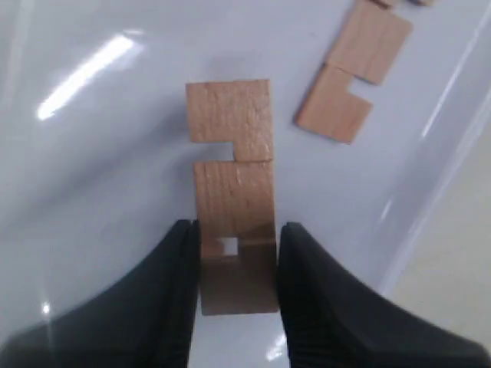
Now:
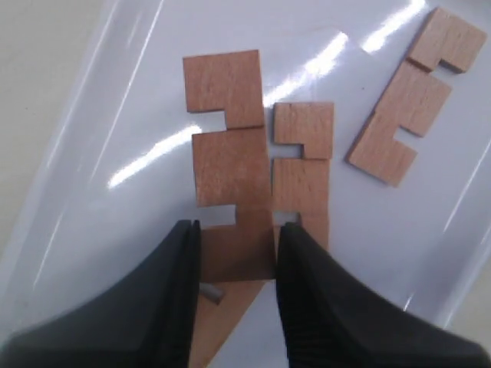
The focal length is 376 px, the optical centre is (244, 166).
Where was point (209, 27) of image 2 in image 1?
out of view
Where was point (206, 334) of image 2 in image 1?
hidden
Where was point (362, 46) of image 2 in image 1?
out of view
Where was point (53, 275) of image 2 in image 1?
out of view
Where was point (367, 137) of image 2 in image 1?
[318, 94]
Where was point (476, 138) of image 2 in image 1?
[435, 81]
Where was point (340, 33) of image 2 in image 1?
out of view
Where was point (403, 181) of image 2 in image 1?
[358, 137]
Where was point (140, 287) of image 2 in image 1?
on the gripper
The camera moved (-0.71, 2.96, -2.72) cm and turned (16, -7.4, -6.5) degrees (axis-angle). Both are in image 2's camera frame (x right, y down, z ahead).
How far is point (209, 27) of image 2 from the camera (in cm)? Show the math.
Match in image 1: out of view, so can't triangulate
Depth ~ 16.3 cm
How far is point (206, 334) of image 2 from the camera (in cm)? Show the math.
Match in image 1: hidden, so can't triangulate
Depth ~ 17.5 cm
